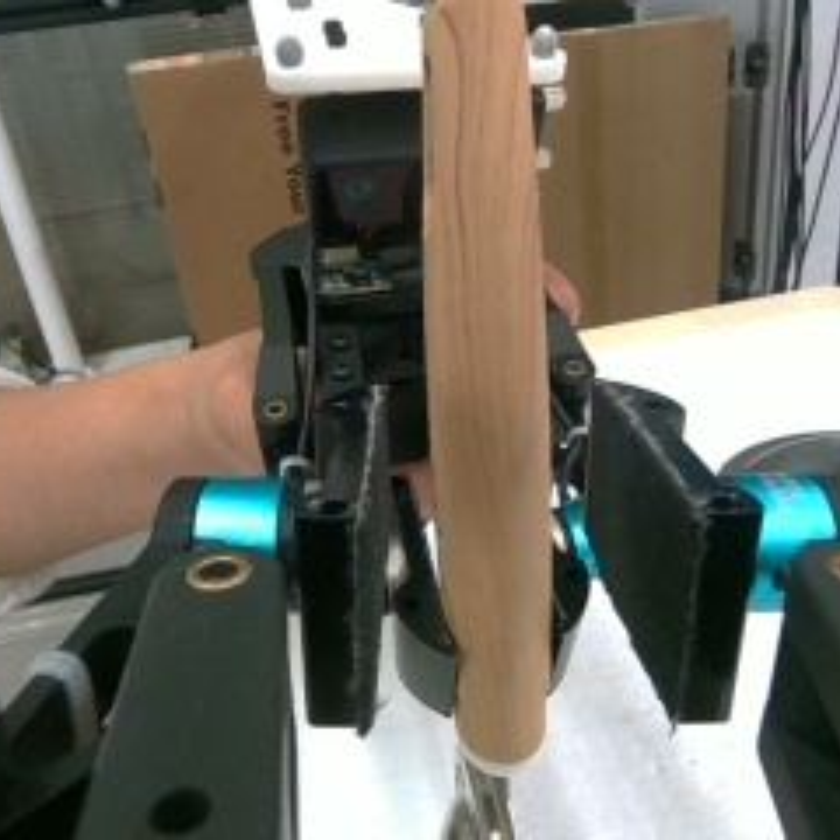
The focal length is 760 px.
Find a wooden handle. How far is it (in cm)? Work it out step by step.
Position in the image: (481, 236)
Opposite edges: (427, 388), (543, 384)
Span in pixels = √((543 − 427)² + (388 − 384)²) = 116 px
True span ≈ 1.6 cm
Depth = focal length × true span / span in pixels = 760 × 1.6 / 116 = 10.5 cm
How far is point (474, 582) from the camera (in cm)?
11.6
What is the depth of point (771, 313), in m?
0.625
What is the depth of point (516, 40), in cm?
9.4
